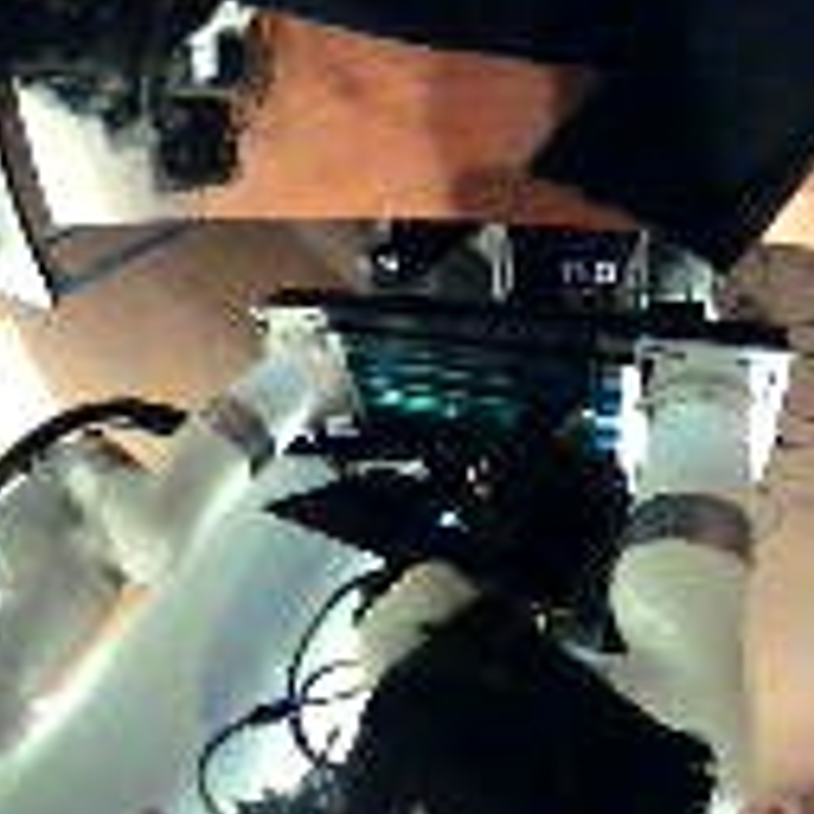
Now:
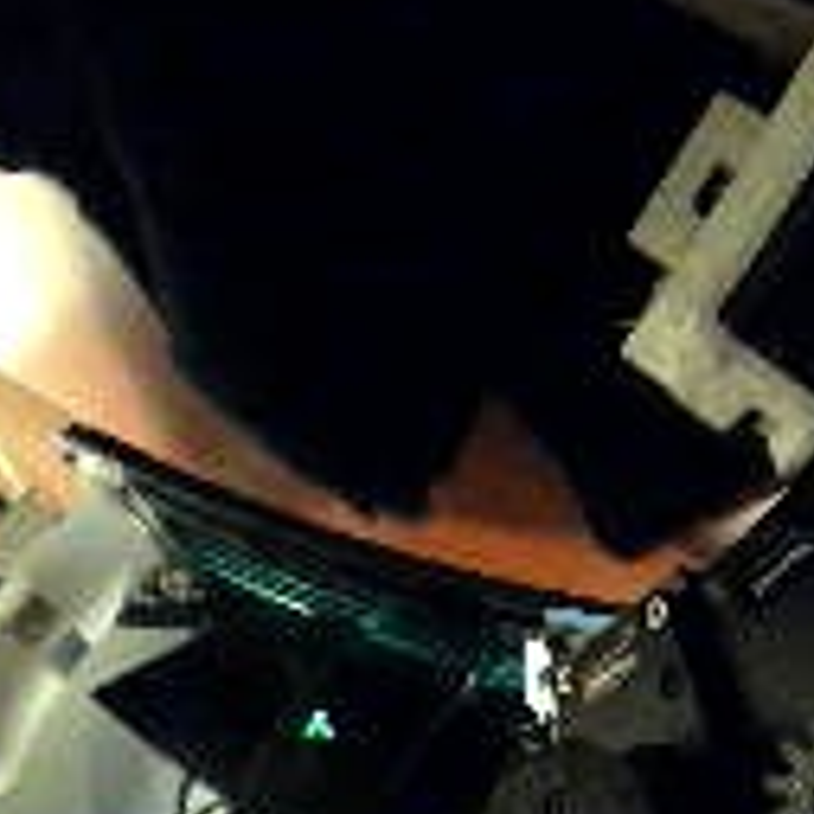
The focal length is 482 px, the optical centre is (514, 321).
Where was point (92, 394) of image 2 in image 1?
[394, 188]
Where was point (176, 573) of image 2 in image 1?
[340, 416]
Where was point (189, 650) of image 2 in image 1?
[340, 486]
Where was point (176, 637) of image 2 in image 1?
[329, 477]
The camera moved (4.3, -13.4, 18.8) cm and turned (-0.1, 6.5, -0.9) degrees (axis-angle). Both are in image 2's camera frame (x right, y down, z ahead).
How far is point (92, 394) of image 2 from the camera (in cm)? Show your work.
Match in image 1: (394, 188)
Lens distortion: too large to triangulate
Depth ≈ 15.8 cm
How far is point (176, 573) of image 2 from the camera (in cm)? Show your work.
Match in image 1: (340, 416)
Lens distortion: too large to triangulate
Depth ≈ 38.6 cm
